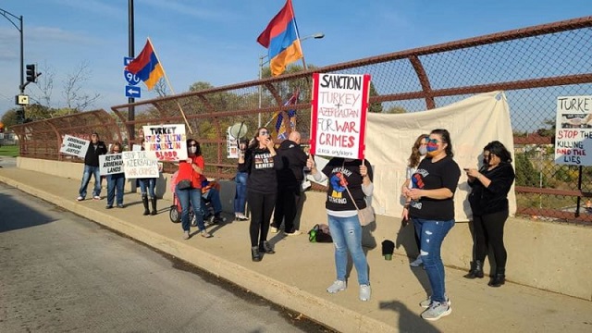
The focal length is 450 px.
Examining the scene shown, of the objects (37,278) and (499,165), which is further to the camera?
(37,278)

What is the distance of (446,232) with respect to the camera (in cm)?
417

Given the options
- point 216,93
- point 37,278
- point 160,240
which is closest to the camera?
point 37,278

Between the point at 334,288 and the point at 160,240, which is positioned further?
the point at 160,240

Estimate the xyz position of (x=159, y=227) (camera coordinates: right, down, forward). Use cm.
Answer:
(-253, 112, 834)

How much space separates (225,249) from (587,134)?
4787 mm

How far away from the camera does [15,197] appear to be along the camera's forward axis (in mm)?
13766

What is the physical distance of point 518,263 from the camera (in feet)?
16.5

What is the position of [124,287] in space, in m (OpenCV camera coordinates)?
(-2.10, 1.47, 5.50)

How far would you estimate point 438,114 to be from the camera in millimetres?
5629

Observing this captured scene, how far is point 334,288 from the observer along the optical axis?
477 cm

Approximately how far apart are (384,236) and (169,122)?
7.47 metres

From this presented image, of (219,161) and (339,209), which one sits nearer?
(339,209)

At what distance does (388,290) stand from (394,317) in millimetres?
733

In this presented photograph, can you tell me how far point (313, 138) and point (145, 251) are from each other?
400 cm

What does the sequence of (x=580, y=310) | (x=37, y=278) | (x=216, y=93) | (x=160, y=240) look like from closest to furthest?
(x=580, y=310)
(x=37, y=278)
(x=160, y=240)
(x=216, y=93)

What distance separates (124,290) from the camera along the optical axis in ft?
17.6

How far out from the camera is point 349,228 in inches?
177

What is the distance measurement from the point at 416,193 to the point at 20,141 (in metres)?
27.5

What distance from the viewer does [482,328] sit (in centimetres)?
387

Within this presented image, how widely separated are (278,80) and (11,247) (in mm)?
5238

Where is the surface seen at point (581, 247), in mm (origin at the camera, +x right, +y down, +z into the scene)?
(2888, 819, 4559)

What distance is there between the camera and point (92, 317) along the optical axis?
452 centimetres
